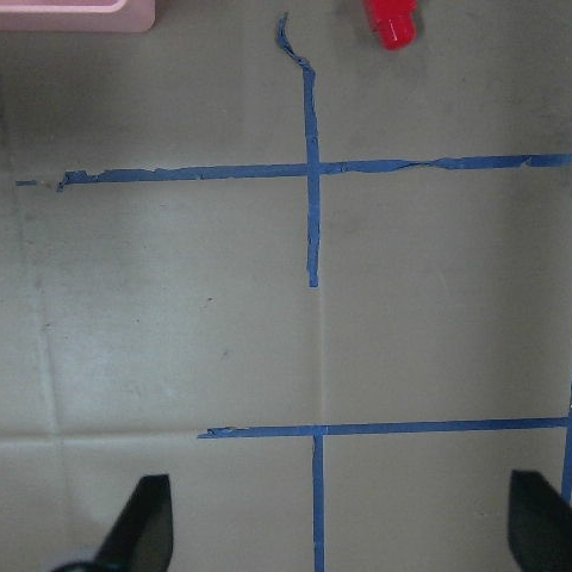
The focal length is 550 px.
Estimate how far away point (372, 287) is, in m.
0.488
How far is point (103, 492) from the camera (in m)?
0.534
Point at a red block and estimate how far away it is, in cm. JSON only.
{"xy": [390, 20], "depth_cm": 41.1}
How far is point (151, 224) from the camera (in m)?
0.475
